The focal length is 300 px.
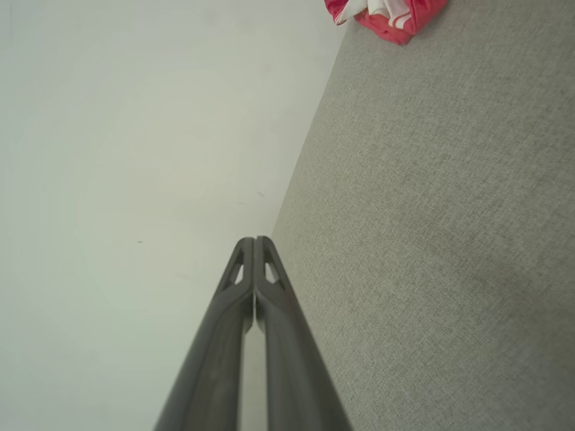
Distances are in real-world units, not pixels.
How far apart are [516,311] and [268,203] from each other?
0.556 metres

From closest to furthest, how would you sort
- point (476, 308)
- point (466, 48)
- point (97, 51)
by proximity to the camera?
point (476, 308) → point (466, 48) → point (97, 51)

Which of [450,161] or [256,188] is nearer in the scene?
[450,161]

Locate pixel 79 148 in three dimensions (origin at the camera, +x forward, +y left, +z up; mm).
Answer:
(558, 413, 135)

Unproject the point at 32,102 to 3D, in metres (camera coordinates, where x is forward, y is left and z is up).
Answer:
(0.505, 0.467, 0.209)

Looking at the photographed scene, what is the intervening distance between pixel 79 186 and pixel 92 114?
0.150 meters

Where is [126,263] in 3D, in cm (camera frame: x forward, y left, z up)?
(64.9, 37.5, -11.0)

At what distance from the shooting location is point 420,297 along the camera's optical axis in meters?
0.184

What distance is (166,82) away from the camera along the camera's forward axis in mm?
550

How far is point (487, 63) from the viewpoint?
0.609 ft

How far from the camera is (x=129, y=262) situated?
25.61 inches

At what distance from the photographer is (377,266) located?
0.227 m

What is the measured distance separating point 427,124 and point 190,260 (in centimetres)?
60.0

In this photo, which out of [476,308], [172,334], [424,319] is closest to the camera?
[476,308]

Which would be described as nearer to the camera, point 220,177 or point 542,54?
point 542,54

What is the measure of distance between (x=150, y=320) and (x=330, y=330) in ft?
1.994

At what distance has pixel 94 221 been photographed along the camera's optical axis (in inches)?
24.05

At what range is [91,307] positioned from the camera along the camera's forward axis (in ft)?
2.095

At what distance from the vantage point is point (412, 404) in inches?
6.66

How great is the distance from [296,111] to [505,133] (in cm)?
48.5

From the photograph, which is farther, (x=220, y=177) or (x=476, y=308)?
(x=220, y=177)

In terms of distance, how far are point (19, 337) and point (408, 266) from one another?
86.2 cm

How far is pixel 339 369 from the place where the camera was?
0.765 feet
